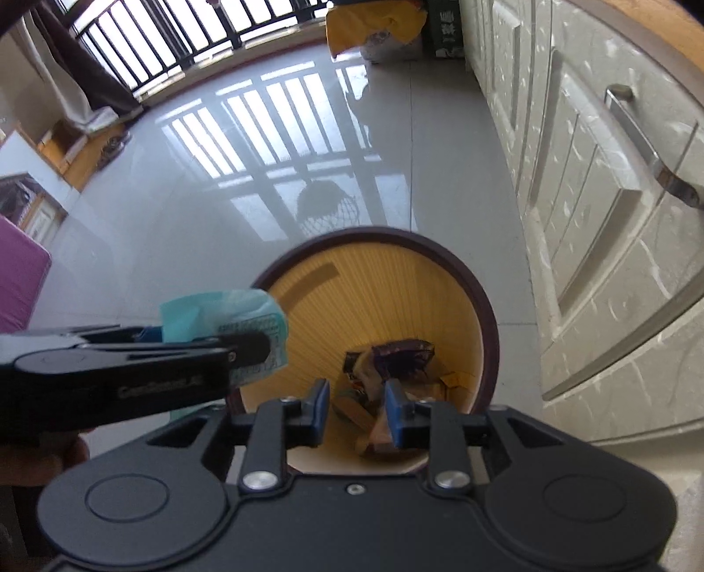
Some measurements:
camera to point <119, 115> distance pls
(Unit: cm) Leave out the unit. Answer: 148.0
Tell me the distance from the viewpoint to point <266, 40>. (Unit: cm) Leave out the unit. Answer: 128.2
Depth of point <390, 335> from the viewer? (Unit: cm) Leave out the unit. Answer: 49.3
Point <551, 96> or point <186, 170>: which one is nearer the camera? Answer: point <551, 96>
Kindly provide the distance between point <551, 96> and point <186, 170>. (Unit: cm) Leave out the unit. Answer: 112.2
